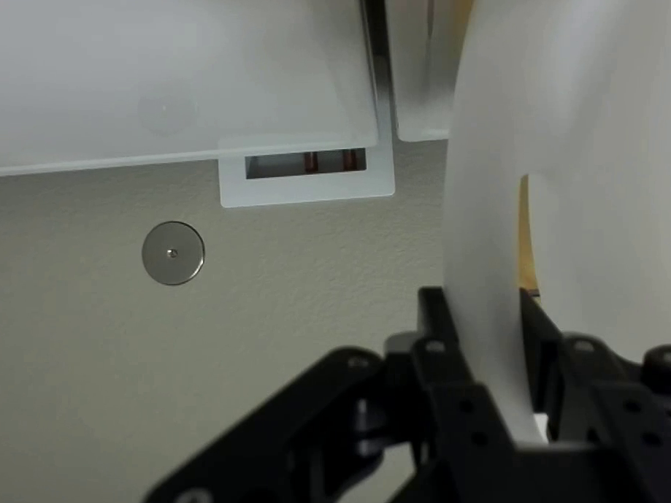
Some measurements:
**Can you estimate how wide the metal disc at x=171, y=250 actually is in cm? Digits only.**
9.5

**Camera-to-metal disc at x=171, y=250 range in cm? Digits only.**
81.7

